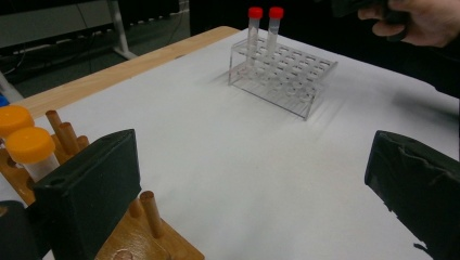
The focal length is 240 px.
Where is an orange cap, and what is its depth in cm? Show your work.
Position in the image: (29, 143)
Edges: (22, 129), (38, 161)
Apparent size = √((38 − 22)² + (161 − 129)²) = 36 px
Actual size ≈ 2.1 cm
Depth = focal length × actual size ÷ apparent size = 240 × 2.1 ÷ 36 = 14.0 cm
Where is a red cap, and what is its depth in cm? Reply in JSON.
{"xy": [277, 12], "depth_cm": 36.5}
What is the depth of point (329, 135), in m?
0.347
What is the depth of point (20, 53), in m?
1.636
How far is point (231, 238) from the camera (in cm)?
22.6
